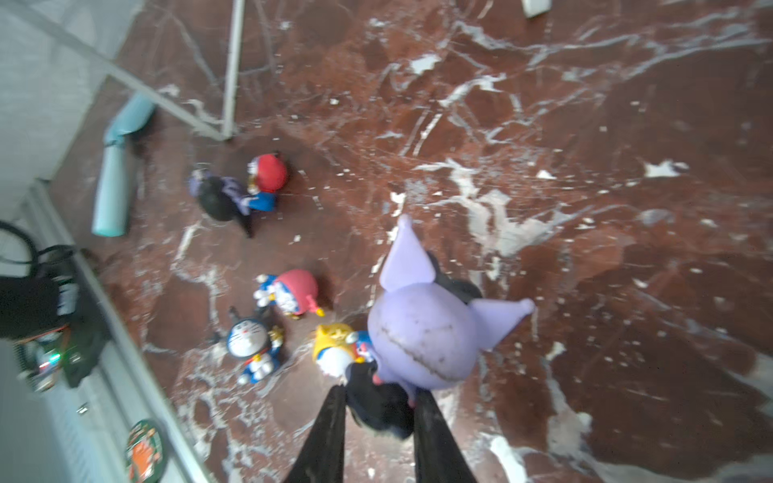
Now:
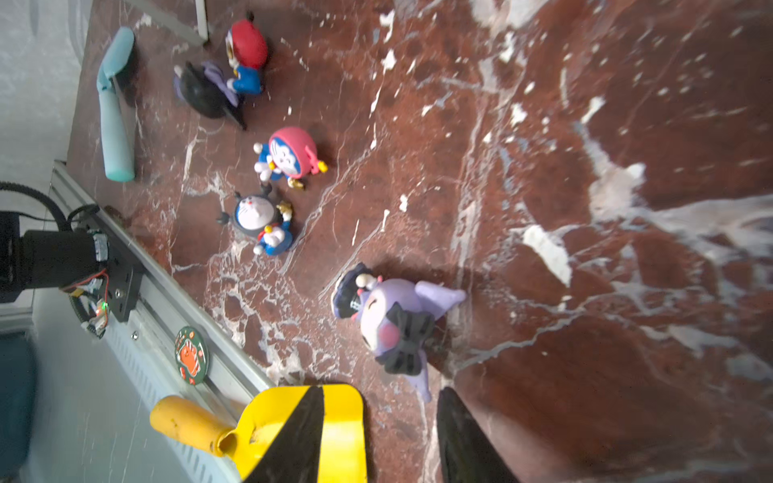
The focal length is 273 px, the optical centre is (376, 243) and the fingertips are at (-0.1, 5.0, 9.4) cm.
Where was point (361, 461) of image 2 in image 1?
out of view
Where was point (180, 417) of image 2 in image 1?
out of view
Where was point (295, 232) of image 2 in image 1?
[282, 359]
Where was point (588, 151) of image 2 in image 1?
[549, 386]
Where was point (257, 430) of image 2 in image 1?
out of view
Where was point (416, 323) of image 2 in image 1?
out of view
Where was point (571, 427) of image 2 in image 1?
out of view
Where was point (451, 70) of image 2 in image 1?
[447, 267]
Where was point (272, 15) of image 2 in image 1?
[296, 145]
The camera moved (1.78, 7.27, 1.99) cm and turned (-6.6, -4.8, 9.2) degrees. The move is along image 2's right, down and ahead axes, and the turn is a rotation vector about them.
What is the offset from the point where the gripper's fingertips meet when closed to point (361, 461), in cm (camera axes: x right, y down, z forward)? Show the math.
In image 1: out of view, so can't triangulate
Depth by eye ≈ 15.4 cm
Right of the camera ≈ -0.8 cm
Down from the camera ≈ 11.6 cm
Offset = (right, down, depth) - fingertips = (-0.8, 11.6, 15.4) - (-0.1, 5.0, 9.4) = (-0.7, 6.6, 6.0) cm
Is that point where the fingertips would close? no
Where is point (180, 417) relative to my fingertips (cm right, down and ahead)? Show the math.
In image 1: out of view, so can't triangulate
Depth by eye ≈ 20.6 cm
Right of the camera ≈ -14.8 cm
Down from the camera ≈ 12.4 cm
Offset = (right, down, depth) - fingertips = (-14.8, 12.4, 20.6) - (-0.1, 5.0, 9.4) = (-14.7, 7.4, 11.2) cm
Is that point where the fingertips would close? no
